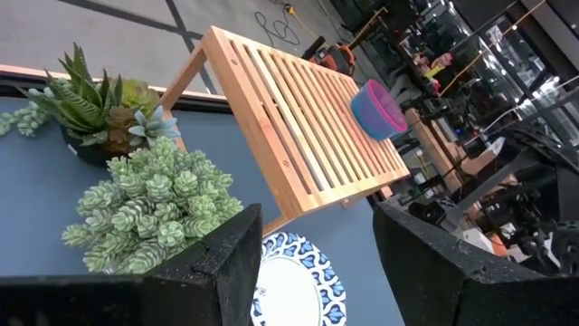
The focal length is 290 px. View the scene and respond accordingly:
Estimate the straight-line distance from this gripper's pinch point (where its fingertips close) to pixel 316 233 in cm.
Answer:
47.8

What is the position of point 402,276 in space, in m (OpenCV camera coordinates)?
(0.032, 0.032, 0.084)

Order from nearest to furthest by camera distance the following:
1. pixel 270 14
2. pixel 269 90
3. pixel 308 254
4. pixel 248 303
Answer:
pixel 248 303 → pixel 269 90 → pixel 308 254 → pixel 270 14

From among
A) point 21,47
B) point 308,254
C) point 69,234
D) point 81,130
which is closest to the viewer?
point 69,234

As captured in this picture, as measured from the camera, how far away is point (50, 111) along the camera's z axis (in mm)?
274

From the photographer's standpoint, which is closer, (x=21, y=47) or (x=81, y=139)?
(x=81, y=139)

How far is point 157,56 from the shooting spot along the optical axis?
170.1cm

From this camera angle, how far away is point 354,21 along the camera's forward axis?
466.6 centimetres

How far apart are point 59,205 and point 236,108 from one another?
21.3 cm

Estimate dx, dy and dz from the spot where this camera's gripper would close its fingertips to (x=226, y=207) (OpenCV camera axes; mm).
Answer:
(-73, 21, 170)

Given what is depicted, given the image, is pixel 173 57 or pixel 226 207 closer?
pixel 226 207

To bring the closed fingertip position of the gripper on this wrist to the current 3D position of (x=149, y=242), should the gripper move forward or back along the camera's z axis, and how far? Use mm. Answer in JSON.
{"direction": "forward", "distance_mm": 122}

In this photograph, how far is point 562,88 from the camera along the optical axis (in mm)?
3426

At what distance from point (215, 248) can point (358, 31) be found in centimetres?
517.9

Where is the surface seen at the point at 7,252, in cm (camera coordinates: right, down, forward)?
(-25.5, 7.7, 26.0)

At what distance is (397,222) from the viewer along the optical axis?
0.087 metres

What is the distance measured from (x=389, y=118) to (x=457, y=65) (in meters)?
3.957

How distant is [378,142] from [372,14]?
15.236 ft

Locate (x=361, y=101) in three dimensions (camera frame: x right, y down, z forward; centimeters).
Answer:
(12.5, -11.6, 53.1)

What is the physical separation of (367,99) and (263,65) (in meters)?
0.214

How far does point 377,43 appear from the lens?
4.441m

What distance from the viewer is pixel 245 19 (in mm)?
2793

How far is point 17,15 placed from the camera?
124.7 centimetres

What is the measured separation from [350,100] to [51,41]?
1.453 metres

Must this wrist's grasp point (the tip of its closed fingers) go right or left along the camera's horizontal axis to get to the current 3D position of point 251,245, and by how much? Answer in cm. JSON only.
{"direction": "left", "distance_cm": 2.2}

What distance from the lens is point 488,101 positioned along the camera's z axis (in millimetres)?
3570
